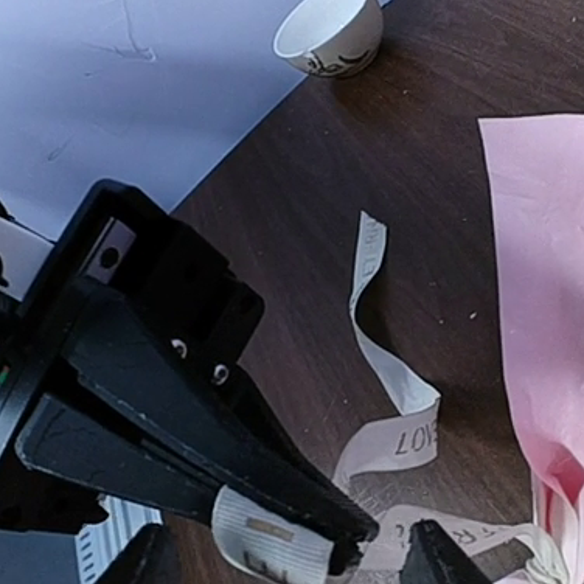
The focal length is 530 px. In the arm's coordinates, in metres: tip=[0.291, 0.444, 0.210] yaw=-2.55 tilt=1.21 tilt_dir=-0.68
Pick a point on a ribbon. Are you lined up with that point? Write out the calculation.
Ribbon: at (277, 545)
Going straight down, the gripper lands at: (289, 549)
Gap right in the picture ≈ -0.002 m
Gap up in the picture ≈ 0.000 m
Picture right, in the arm's axes = (cos(yaw), sin(yaw)) = (cos(-2.55), sin(-2.55)) = (-0.830, -0.558)
Picture up, in the arm's axes = (-sin(yaw), cos(yaw)) = (0.558, -0.830)
Move = gap right · picture right + gap up · picture up = -0.002 · (-0.830, -0.558) + 0.000 · (0.558, -0.830) = (0.002, 0.001) m
New position = tip + move = (0.291, 0.444) + (0.002, 0.001) = (0.293, 0.445) m
Distance to move = √(0.002² + 0.001²) = 0.002 m
Lined up (within 0.02 m)? 0.002 < 0.02, so yes
